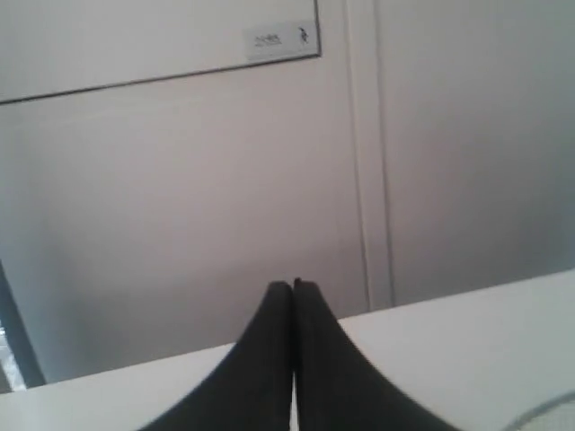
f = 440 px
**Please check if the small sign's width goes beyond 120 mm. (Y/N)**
N

